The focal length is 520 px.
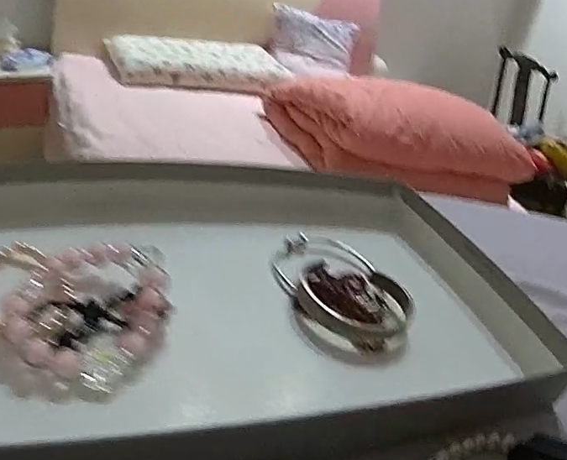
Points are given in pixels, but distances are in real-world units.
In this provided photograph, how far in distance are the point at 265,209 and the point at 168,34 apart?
1.91 meters

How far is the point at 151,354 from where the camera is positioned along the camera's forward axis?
21.1cm

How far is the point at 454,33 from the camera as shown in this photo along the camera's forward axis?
271.6cm

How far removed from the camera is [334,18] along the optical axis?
90.41 inches

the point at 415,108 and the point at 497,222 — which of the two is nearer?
the point at 497,222

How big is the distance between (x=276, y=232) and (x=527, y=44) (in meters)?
3.20

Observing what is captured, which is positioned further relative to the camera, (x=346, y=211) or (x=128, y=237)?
(x=346, y=211)

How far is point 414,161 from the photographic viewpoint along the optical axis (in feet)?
4.27

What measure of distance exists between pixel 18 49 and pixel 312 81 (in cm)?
115.2

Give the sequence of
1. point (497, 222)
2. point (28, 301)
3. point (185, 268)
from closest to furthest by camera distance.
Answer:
1. point (28, 301)
2. point (185, 268)
3. point (497, 222)

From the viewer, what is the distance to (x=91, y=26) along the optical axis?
73.50 inches

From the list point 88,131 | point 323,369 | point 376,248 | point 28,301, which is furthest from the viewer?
point 88,131

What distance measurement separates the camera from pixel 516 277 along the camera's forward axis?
39.6cm

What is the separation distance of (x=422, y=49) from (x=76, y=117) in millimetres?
2000

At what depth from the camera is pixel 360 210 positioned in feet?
1.26

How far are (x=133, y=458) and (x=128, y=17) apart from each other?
2.08 metres

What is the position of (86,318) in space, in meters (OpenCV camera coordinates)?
(-0.084, 0.036, 0.208)

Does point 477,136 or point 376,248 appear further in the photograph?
point 477,136

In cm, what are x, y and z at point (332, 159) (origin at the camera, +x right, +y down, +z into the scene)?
(12.5, -18.2, 130.9)

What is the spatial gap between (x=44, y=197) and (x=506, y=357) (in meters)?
0.29

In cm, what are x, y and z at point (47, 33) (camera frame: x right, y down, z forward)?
(-89.3, -85.4, 185.7)

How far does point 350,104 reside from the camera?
4.177 ft

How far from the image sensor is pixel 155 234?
29.7 cm
